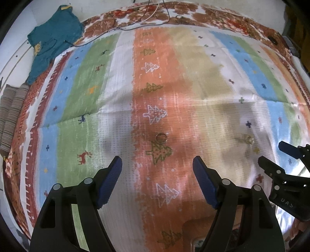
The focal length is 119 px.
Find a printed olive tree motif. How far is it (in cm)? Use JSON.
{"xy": [159, 152], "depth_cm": 18.4}
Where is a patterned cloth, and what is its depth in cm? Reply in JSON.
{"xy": [81, 101], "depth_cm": 23.1}
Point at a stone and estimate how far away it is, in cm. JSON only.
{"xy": [248, 139], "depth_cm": 18.2}
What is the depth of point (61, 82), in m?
0.274
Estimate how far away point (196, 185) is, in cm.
16.3
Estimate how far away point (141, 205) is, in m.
0.148
